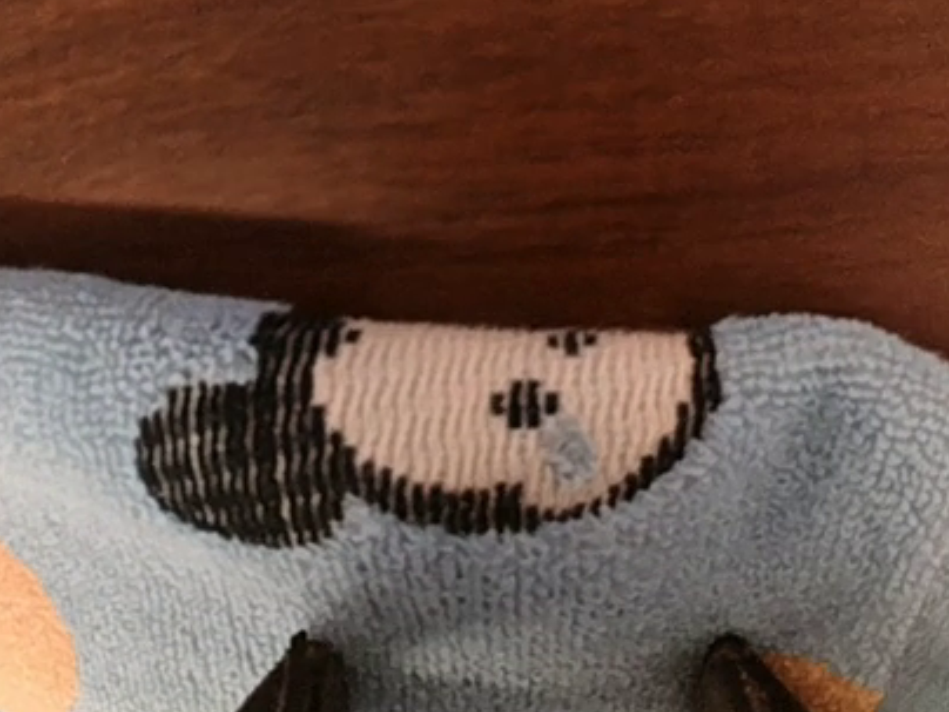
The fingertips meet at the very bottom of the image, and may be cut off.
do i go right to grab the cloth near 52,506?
No

